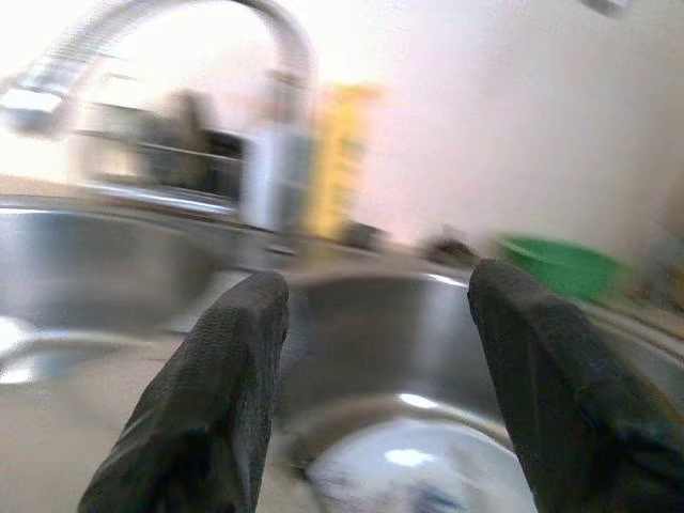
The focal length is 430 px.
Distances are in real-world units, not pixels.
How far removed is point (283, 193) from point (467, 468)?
1.103 feet

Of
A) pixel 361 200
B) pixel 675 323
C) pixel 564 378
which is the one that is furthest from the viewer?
pixel 361 200

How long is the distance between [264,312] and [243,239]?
0.423 meters

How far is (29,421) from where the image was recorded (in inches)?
6.98

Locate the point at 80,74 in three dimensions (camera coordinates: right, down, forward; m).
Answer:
(-0.212, -0.141, 0.349)

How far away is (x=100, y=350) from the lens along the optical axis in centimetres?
48.5

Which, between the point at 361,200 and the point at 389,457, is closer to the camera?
the point at 389,457

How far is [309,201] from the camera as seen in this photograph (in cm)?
52.9

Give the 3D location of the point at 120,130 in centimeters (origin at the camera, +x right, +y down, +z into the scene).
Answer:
(-27.2, -14.5, 52.8)

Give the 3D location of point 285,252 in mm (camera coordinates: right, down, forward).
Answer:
(-61, 4, 469)

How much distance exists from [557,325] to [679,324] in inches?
19.47

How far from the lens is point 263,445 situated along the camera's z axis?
0.246ft

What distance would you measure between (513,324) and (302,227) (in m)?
0.466

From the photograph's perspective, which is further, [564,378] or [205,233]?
[205,233]

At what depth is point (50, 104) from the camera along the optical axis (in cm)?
33.1

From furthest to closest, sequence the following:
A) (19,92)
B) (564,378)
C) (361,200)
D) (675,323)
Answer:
1. (361,200)
2. (675,323)
3. (19,92)
4. (564,378)

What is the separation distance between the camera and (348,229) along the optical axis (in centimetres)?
54.9

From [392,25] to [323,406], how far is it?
0.444 meters

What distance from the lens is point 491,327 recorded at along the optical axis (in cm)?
8.9

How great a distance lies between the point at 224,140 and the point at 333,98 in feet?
0.460

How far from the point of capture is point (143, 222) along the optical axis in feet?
1.653

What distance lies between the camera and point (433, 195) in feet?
1.838

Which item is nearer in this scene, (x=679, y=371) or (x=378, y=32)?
(x=679, y=371)
